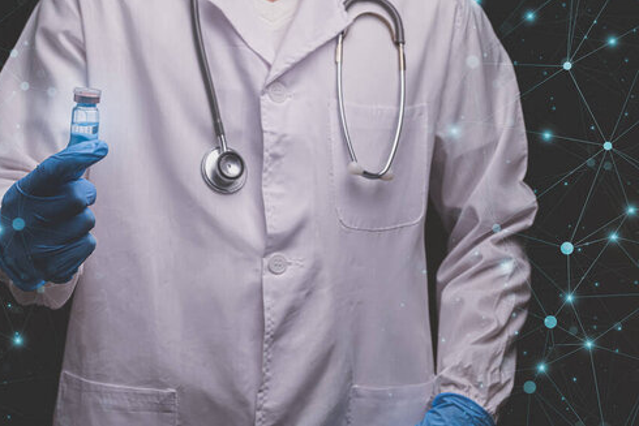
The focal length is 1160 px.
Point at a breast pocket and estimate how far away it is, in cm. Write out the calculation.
Location: (373, 158)
Edge pixels: (377, 106), (382, 229)
Size in pixels = sqrt((382 - 377)^2 + (229 - 106)^2) = 123 px
Actual size ≈ 11.8 cm
Depth = focal length * actual size / size in pixels = 1160 * 11.8 / 123 = 111.3 cm
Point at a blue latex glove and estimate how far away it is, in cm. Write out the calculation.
Location: (48, 218)
Edge pixels: (17, 285), (93, 136)
Size in pixels = sqrt((93 - 17)^2 + (285 - 136)^2) = 167 px
Actual size ≈ 14.0 cm
Depth = focal length * actual size / size in pixels = 1160 * 14.0 / 167 = 97.2 cm
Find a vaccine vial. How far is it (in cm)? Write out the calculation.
Location: (85, 115)
Edge pixels: (81, 141), (88, 87)
Size in pixels = sqrt((88 - 81)^2 + (141 - 87)^2) = 54 px
Actual size ≈ 4.3 cm
Depth = focal length * actual size / size in pixels = 1160 * 4.3 / 54 = 92.4 cm
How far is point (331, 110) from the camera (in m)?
1.087
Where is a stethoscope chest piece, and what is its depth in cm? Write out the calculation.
Location: (223, 171)
Edge pixels: (208, 151), (239, 188)
Size in pixels = sqrt((239 - 208)^2 + (188 - 151)^2) = 48 px
Actual size ≈ 4.3 cm
Depth = focal length * actual size / size in pixels = 1160 * 4.3 / 48 = 103.9 cm
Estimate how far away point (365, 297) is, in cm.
109.0
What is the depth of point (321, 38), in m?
1.085
